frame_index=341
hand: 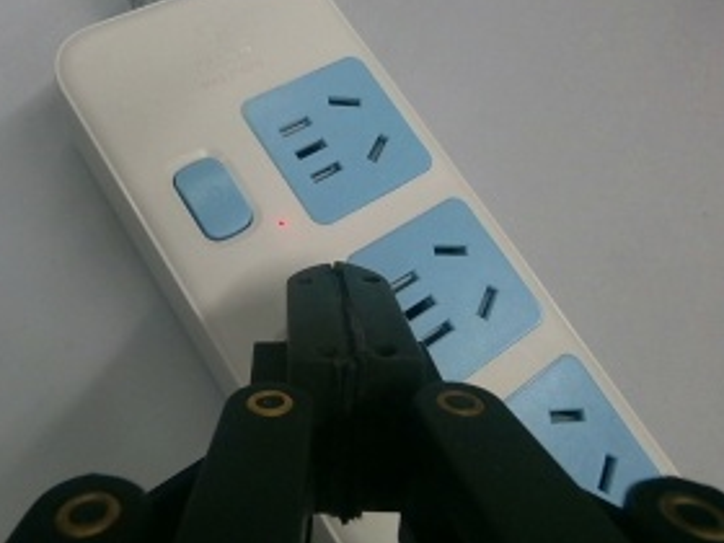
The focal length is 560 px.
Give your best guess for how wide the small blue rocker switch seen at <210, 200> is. 0.5 in
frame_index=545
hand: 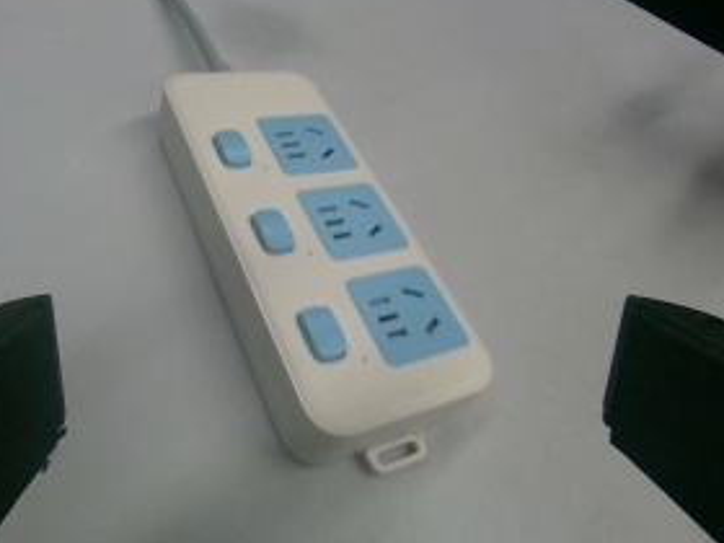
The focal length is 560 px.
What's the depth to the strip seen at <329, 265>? 7.7 in
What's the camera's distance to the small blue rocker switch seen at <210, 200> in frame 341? 4.7 in
